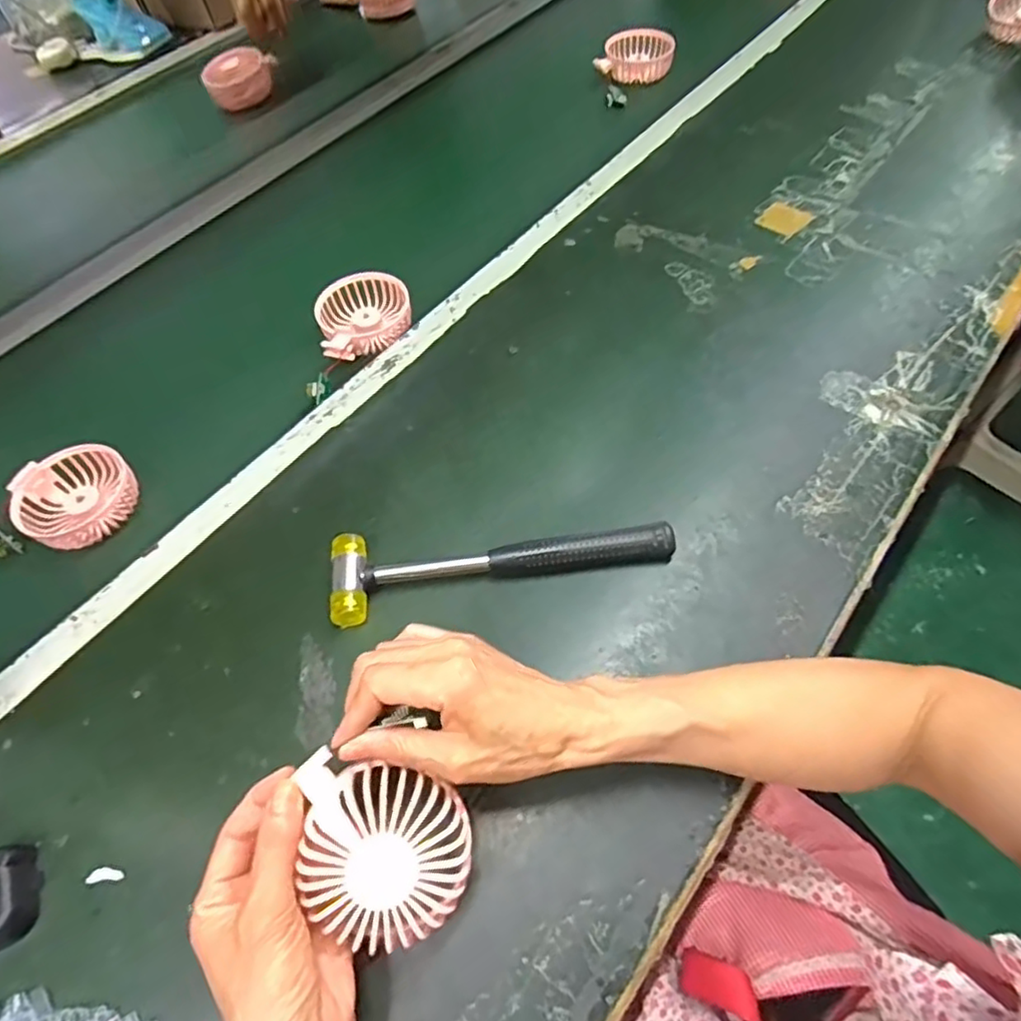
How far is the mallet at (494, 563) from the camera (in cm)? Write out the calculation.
Edge pixels: (331, 572), (672, 557)
True size ~ 24.4 cm
Apparent size = sqrt((672 - 331)**2 + (572 - 557)**2) = 341 px
Focal length ~ 650 px
Distance = focal length * true size / apparent size = 650 * 24.4 / 341 = 46.5 cm
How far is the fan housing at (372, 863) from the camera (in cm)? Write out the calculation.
Edge pixels: (374, 764), (374, 955)
True size ~ 9.6 cm
Apparent size = 955 - 764 = 191 px
Distance = focal length * true size / apparent size = 650 * 9.6 / 191 = 32.7 cm
